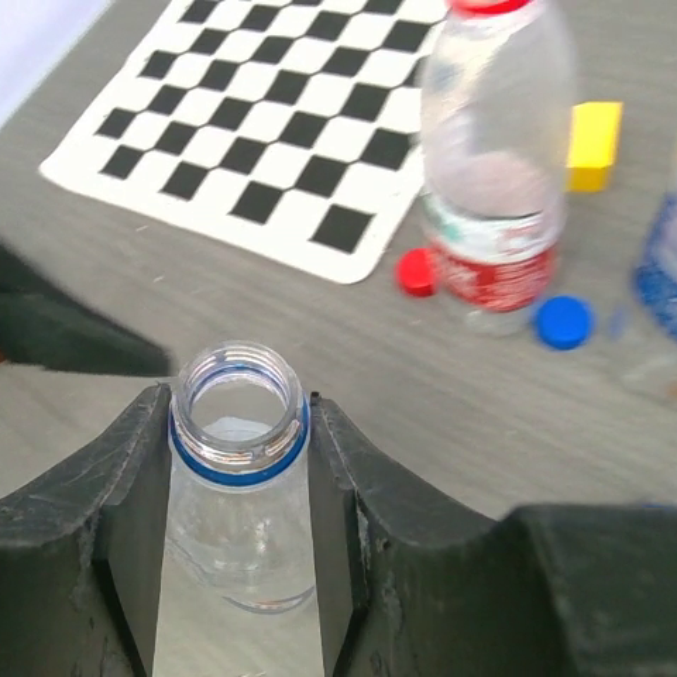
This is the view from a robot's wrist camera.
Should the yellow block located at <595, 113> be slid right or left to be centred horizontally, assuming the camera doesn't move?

left

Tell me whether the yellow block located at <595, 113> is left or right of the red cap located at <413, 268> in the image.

right

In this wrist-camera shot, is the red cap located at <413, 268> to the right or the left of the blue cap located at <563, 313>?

left

